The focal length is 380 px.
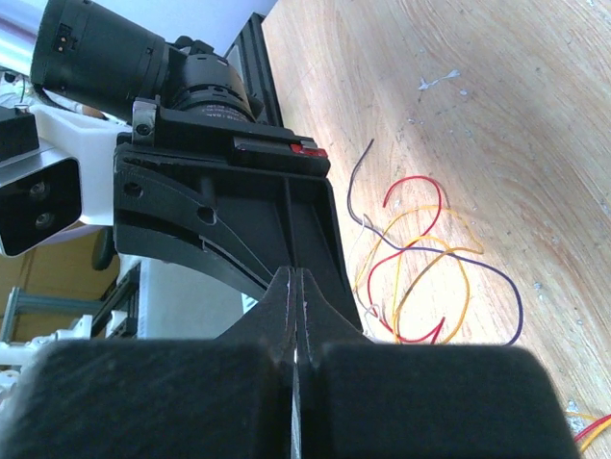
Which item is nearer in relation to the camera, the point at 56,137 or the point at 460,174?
the point at 56,137

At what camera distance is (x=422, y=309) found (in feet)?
0.968

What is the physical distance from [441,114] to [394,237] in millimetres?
114

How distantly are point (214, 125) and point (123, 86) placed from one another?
7.5 cm

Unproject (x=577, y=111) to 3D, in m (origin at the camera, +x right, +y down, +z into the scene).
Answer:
(0.177, -0.077, 0.242)

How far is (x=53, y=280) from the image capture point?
3.363m

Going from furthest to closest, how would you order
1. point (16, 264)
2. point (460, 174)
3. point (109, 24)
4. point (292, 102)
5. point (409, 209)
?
1. point (16, 264)
2. point (292, 102)
3. point (409, 209)
4. point (460, 174)
5. point (109, 24)

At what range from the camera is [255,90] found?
0.606m

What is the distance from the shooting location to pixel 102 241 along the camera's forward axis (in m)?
3.127

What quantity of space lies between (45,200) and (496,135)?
290 millimetres

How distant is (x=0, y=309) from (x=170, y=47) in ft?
12.540

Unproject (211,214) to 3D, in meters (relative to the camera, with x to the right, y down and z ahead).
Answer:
(-0.040, -0.007, 0.162)

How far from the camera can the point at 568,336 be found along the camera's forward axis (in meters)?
0.218

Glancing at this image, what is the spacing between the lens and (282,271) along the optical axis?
0.446 ft

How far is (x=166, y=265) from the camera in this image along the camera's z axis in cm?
72.9

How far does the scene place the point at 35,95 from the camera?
0.674ft

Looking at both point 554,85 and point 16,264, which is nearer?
point 554,85

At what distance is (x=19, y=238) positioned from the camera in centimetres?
16.9

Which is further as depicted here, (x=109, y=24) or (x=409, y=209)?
(x=409, y=209)

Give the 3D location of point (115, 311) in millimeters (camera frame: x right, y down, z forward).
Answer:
(-443, 191, 879)

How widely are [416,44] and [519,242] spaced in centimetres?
22.6

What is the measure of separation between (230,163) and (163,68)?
0.290 ft

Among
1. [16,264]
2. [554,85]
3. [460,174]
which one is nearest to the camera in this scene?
[554,85]
